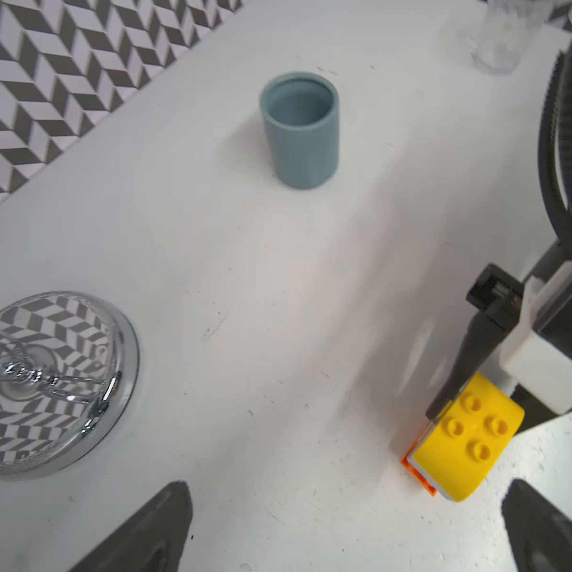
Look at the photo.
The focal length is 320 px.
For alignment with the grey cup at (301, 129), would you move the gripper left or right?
Left.

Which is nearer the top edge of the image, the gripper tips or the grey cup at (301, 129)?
The grey cup at (301, 129).

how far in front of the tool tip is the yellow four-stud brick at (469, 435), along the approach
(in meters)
0.067 meters.

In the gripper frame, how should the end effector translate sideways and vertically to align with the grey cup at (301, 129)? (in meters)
0.021 meters to the left and 0.089 meters up.

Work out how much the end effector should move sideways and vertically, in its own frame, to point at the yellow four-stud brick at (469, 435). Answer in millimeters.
80 millimeters to the right and 54 millimeters down.

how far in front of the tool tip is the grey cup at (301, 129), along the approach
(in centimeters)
25.3 centimeters.

